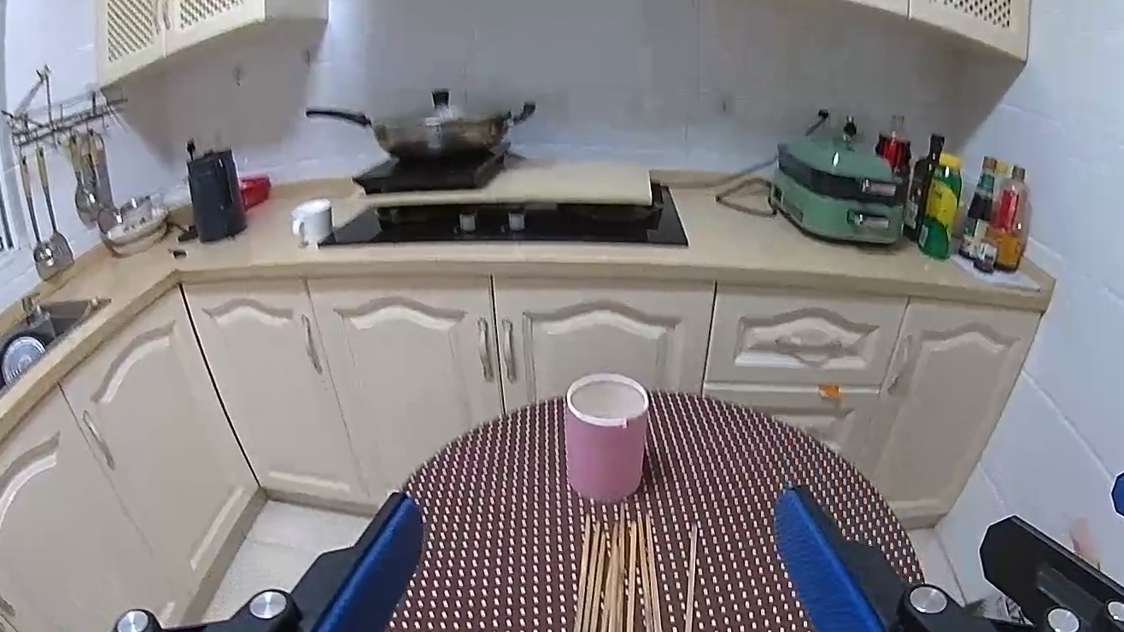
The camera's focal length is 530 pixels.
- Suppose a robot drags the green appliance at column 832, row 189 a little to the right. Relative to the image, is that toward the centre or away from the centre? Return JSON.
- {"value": "away from the centre"}
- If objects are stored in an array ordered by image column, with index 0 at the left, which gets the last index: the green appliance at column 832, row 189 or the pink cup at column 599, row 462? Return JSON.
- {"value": "the green appliance"}
